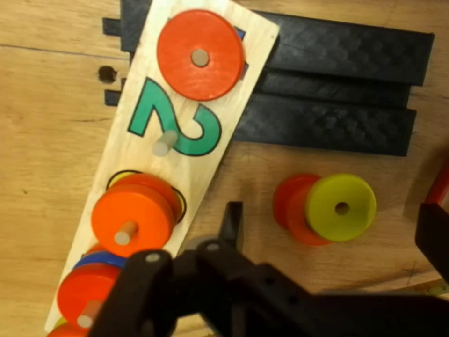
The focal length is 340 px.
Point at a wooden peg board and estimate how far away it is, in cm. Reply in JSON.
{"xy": [196, 170], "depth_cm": 17.0}
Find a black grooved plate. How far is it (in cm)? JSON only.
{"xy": [350, 54], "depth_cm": 17.0}
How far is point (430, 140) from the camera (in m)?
0.20
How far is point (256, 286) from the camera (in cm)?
8.9
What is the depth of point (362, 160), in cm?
20.2
